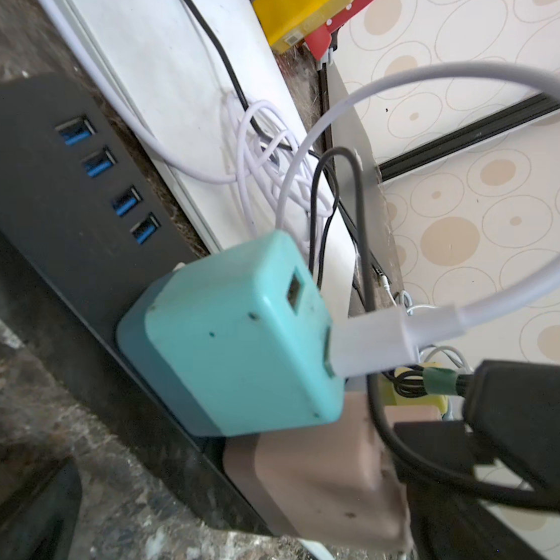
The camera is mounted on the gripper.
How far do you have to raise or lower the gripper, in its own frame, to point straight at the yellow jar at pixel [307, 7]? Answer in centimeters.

Up 15.9 cm

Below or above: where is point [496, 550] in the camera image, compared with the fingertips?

Below

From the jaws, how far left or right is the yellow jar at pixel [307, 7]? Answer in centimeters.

Right 6.2 cm

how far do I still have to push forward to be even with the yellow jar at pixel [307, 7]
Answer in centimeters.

Around 30.4 cm

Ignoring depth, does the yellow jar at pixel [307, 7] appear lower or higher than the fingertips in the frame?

Higher

